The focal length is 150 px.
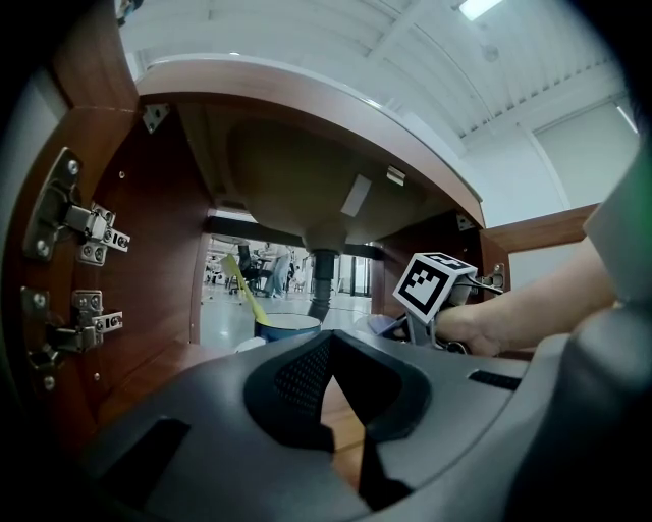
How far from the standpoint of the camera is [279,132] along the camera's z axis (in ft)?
0.459

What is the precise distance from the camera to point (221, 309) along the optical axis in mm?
1145

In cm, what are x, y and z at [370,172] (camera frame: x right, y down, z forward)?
(5.9, -12.0, 19.7)

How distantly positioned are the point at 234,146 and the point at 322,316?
30.0 centimetres

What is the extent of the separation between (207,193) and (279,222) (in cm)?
21.6

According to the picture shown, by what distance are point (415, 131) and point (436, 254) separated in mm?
172

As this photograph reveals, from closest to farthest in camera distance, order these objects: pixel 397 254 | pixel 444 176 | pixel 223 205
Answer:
pixel 444 176, pixel 223 205, pixel 397 254

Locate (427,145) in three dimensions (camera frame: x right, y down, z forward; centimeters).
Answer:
(13.7, -15.7, 16.3)

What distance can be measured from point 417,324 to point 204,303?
5.557 ft

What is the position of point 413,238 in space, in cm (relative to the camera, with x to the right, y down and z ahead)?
(25.1, -5.9, 42.2)

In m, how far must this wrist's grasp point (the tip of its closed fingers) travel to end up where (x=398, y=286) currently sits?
0.120

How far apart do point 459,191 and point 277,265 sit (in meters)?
2.695

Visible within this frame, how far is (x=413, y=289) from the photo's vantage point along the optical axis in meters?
0.173

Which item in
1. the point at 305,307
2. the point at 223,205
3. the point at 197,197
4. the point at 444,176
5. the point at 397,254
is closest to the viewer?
the point at 444,176

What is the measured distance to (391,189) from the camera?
0.219m

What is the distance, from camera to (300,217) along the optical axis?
0.793ft

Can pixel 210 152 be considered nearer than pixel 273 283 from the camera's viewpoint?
Yes

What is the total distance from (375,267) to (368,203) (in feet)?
1.218

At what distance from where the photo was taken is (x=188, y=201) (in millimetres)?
221

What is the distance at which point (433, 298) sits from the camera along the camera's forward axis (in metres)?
0.147

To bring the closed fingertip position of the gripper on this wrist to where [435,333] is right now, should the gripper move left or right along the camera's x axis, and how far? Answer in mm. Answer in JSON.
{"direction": "right", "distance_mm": 115}

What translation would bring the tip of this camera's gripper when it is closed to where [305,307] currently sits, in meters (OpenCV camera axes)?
(-0.296, 0.559, 1.735)

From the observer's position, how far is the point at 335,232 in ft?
0.849

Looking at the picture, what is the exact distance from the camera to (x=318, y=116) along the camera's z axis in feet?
0.304

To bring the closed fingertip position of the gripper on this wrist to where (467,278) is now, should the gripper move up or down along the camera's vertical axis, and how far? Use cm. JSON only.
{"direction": "up", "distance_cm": 2.8}

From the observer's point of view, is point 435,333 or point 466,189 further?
point 466,189

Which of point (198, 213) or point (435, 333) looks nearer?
point (435, 333)
